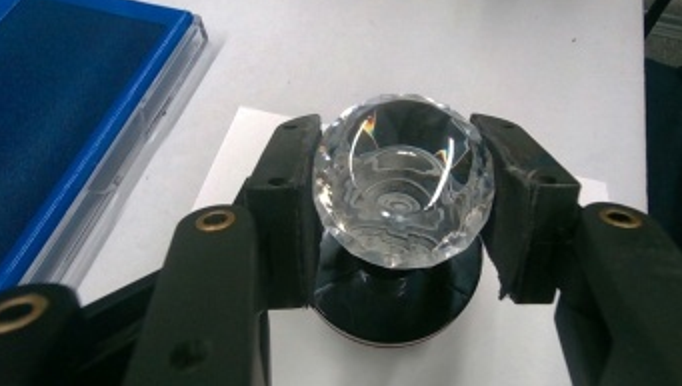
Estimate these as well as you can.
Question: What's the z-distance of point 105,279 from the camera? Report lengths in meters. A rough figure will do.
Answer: 0.15

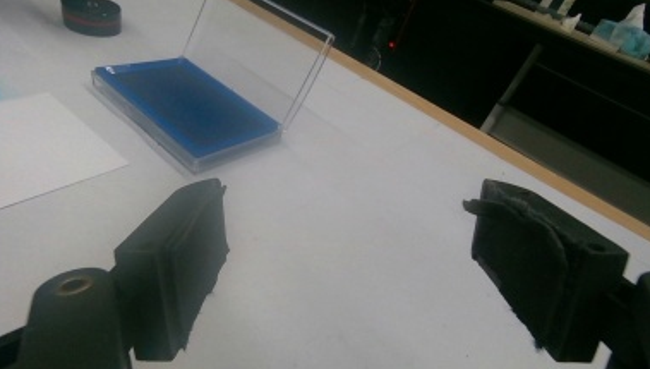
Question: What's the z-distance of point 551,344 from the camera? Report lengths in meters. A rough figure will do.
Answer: 0.07

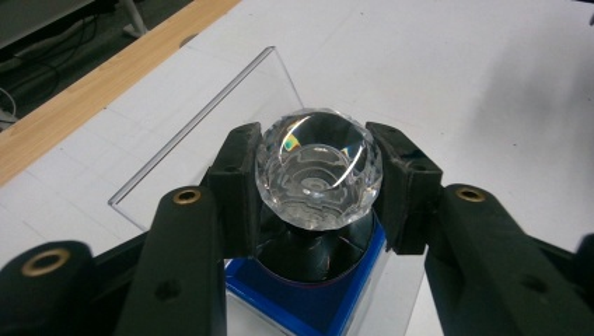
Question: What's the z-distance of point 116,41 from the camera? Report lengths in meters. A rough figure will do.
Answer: 1.59

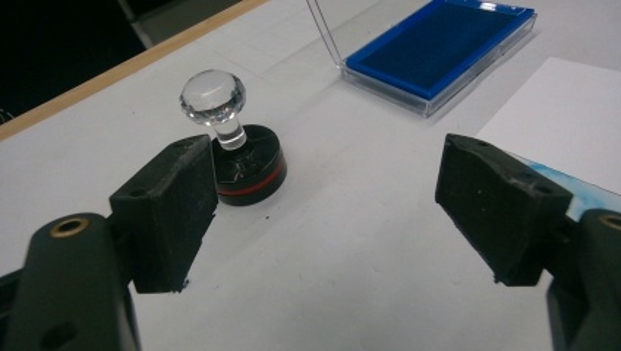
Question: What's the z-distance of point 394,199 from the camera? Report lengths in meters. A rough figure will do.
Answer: 0.18

